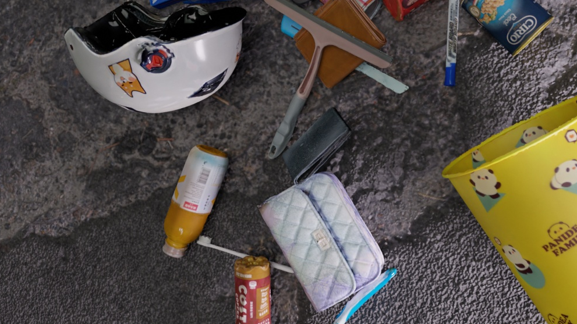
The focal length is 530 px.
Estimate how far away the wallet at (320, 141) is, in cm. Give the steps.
Edges: (289, 173), (344, 119)
Physical size ≈ 12.0 cm
Size in pixels = √((344 - 289)² + (173 - 119)²) = 77 px
Depth = focal length · physical size / size in pixels = 530 · 12.0 / 77 = 82.6 cm
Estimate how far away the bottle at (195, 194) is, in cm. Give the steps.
Edges: (213, 147), (171, 256)
Physical size ≈ 19.5 cm
Size in pixels = √((213 - 171)² + (256 - 147)²) = 117 px
Depth = focal length · physical size / size in pixels = 530 · 19.5 / 117 = 88.3 cm
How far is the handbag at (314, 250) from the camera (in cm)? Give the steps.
Edges: (292, 185), (354, 293)
Physical size ≈ 19.4 cm
Size in pixels = √((354 - 292)² + (293 - 185)²) = 125 px
Depth = focal length · physical size / size in pixels = 530 · 19.4 / 125 = 82.3 cm
